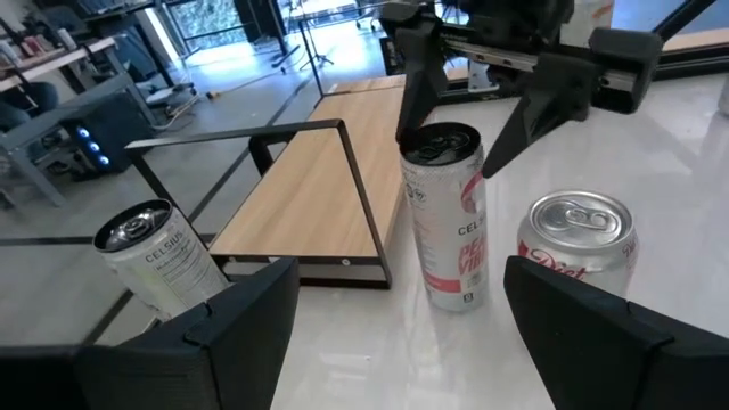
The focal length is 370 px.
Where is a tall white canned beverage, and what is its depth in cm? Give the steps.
Location: (450, 229)
Endpoints: (413, 220), (485, 213)
Size in the image = √((485 − 413)² + (220 − 213)²) = 72 px
Physical size ≈ 5.3 cm
Depth = focal length × physical size / size in the image = 370 × 5.3 / 72 = 27.2 cm
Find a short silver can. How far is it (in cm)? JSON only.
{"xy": [581, 244], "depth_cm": 20.6}
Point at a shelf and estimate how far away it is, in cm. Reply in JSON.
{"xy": [309, 183], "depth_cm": 46.9}
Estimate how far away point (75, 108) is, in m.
2.792
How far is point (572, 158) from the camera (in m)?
0.466
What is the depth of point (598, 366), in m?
0.070
